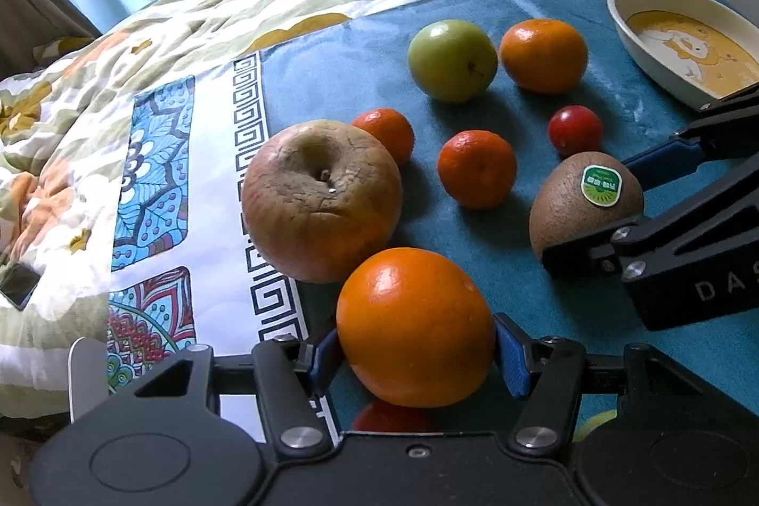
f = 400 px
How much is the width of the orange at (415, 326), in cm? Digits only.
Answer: 4.7
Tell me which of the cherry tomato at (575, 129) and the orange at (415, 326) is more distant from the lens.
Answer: cherry tomato
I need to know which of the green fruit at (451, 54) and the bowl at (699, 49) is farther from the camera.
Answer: bowl
